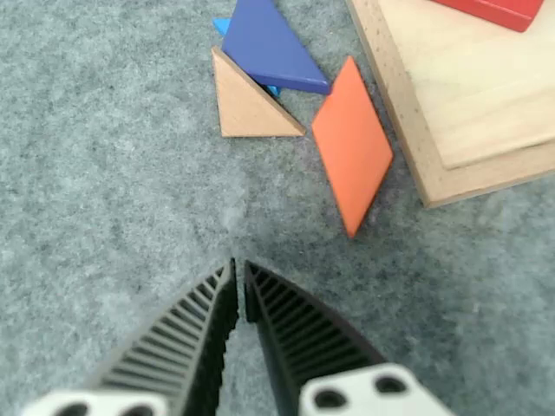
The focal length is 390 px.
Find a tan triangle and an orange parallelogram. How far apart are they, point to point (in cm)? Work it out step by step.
Tan triangle: at (247, 108), depth ≈ 14.7 cm
Orange parallelogram: at (351, 156), depth ≈ 14.0 cm
Gap across the image ≈ 4.2 cm
Depth gap = 14.7 − 14.0 = 0.7 cm
Straight-line distance = √(gap across the image² + depth gap²) = √(4.2² + 0.7²) = 4.3 cm
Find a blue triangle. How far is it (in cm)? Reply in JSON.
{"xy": [269, 43], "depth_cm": 15.6}
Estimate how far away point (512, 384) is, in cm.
12.4
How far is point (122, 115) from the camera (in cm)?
16.4
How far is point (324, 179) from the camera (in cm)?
14.8
